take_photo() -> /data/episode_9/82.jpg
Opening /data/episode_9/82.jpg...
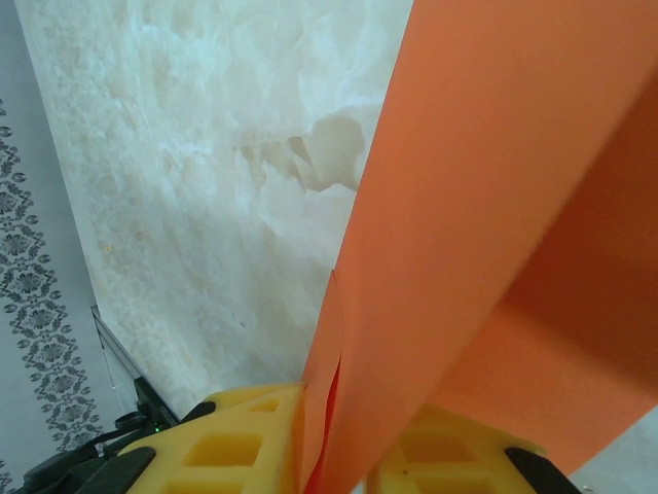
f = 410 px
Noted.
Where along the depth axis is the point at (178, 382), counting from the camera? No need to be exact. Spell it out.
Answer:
Three hundred sixty-seven millimetres.
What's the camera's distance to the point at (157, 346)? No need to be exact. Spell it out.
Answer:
Three hundred eighty-nine millimetres.
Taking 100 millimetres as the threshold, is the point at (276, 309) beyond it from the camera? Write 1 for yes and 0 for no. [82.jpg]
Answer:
1
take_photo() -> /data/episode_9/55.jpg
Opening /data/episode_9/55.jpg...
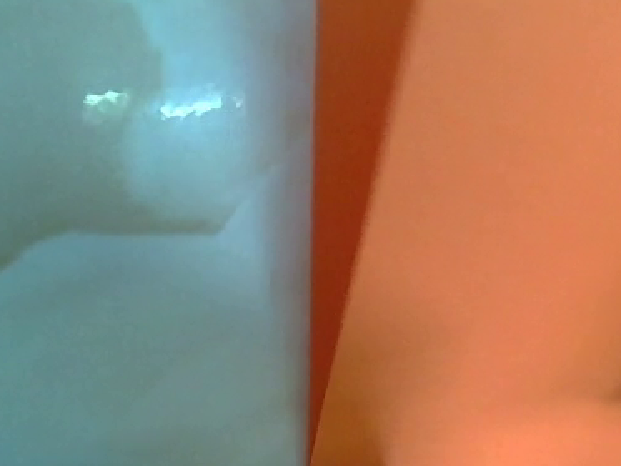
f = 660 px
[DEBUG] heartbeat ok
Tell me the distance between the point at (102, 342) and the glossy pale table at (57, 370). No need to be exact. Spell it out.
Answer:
Five millimetres.
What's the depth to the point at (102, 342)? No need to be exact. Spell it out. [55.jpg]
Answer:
Sixty-nine millimetres.
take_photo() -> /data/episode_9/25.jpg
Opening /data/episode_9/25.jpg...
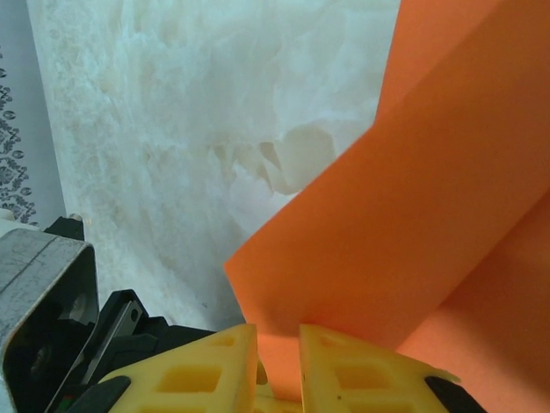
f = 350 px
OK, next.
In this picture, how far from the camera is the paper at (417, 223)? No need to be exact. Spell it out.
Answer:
Seventy-nine millimetres.
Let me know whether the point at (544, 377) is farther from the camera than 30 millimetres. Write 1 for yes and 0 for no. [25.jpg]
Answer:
1
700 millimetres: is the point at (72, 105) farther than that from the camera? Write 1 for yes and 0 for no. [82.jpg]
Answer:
0
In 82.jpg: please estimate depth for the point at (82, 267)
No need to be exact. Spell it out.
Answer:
Five hundred ninety-nine millimetres.
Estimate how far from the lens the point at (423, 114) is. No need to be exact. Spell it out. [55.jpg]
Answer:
Seventy-nine millimetres.
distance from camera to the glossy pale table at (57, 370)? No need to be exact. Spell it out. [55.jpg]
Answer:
Sixty-eight millimetres.
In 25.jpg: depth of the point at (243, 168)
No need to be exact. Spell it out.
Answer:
One hundred fifty-five millimetres.
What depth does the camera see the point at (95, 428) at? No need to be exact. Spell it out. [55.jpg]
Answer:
Seventy millimetres.
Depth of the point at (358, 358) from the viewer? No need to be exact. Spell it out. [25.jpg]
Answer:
Seventy millimetres.
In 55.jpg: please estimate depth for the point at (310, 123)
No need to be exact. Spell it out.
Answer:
Seventy-six millimetres.
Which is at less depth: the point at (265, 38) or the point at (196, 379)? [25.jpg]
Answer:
The point at (196, 379).
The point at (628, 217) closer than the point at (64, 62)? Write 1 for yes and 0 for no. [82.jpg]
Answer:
1
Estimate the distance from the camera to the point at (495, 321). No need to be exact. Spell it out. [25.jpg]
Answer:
Eighty-two millimetres.
